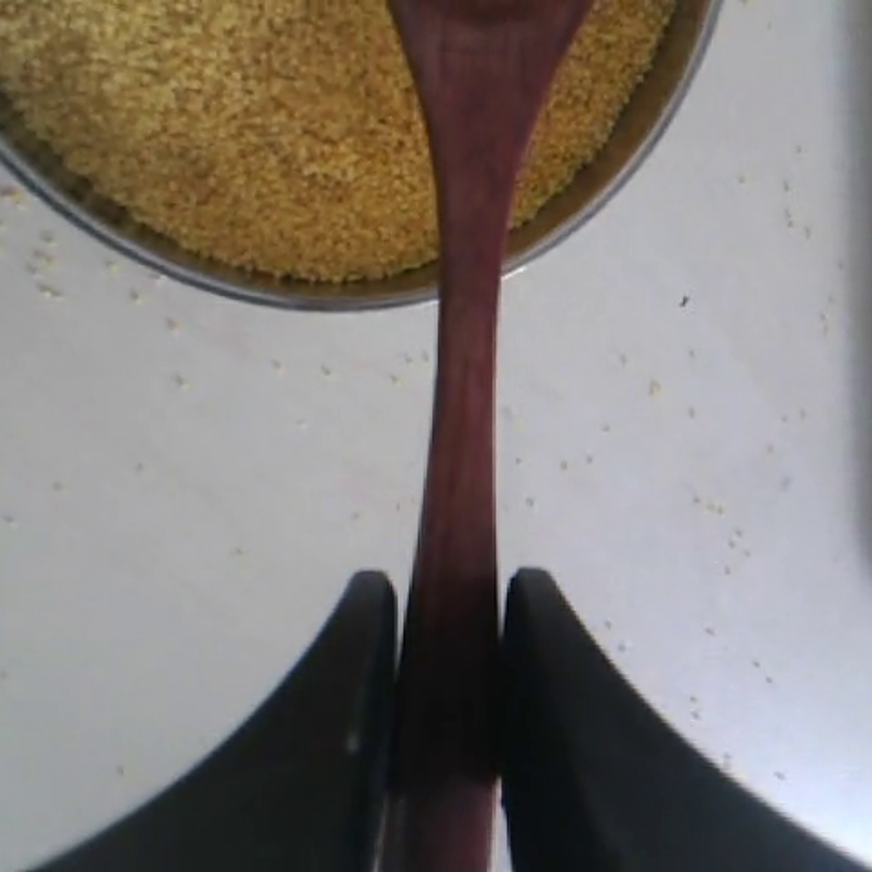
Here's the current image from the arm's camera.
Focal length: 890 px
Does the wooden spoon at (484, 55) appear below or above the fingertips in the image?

above

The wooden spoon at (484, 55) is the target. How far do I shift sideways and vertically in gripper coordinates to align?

0.004 m to the right; 0.073 m up

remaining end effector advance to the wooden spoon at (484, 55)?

0.012 m

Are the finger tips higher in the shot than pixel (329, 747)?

yes

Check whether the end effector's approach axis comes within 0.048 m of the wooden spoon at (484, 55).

no

